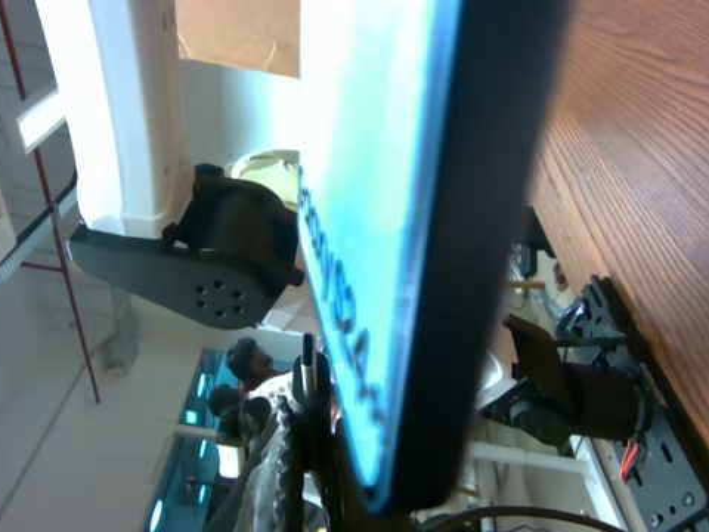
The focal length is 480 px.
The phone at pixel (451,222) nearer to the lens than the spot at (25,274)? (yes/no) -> Yes.
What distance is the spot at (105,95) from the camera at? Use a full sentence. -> The spot at (105,95) sits 0.23 metres from the camera.
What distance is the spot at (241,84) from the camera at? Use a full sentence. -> The z-distance from the camera to the spot at (241,84) is 2.82 metres.
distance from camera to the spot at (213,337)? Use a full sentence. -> From the viewpoint of this photo, the spot at (213,337) is 4.04 metres away.
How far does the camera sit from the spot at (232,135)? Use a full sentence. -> The camera is separated from the spot at (232,135) by 3.01 metres.
